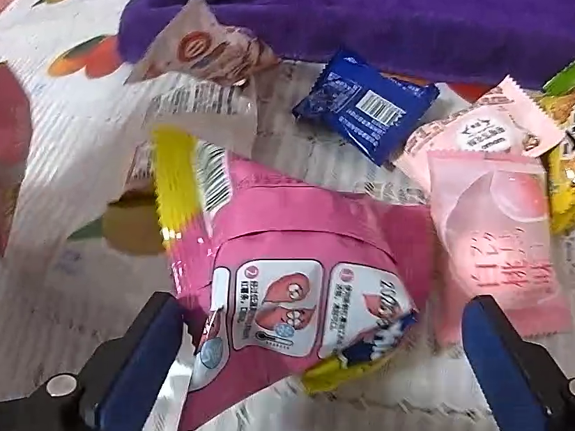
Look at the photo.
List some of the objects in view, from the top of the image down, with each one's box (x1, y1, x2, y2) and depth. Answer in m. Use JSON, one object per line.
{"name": "blue snack packet", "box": [293, 50, 439, 165], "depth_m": 0.199}
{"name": "pink snack bag", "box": [393, 77, 564, 192], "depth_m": 0.185}
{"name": "clear plastic snack packet", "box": [125, 77, 258, 193], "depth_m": 0.222}
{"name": "pink snack bag", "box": [429, 151, 572, 345], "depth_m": 0.157}

